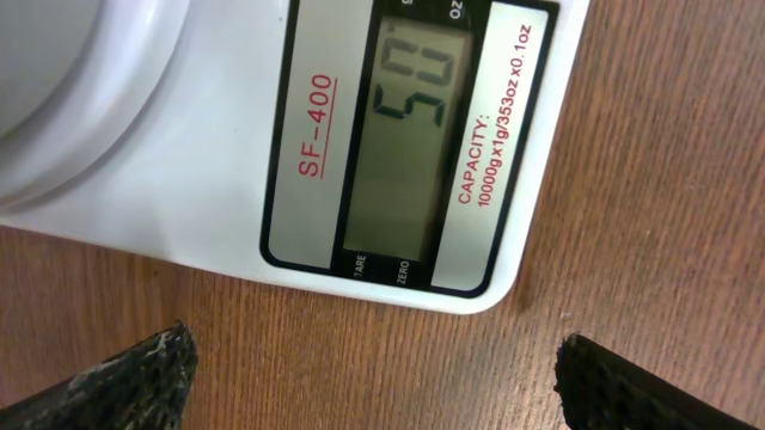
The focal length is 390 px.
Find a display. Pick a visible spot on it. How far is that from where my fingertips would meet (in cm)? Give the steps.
Where the fingertips would meet: pixel (379, 353), depth ≈ 9.5 cm
Display: pixel (423, 49), depth ≈ 8.3 cm
Forward = object depth - fingertip depth = 8.3 - 9.5 = -1.2 cm
Right of the fingertips ≈ 1.0 cm
Down from the fingertips ≈ -7.0 cm
Total distance = sqrt(forward^2 + right^2 + down^2) = sqrt((-1.2)^2 + 1.0^2 + (-7.0)^2) = 7.2 cm
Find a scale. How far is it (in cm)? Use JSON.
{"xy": [291, 143], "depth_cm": 8.7}
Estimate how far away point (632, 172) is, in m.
0.100
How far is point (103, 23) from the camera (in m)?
0.070
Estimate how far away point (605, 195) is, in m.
0.102
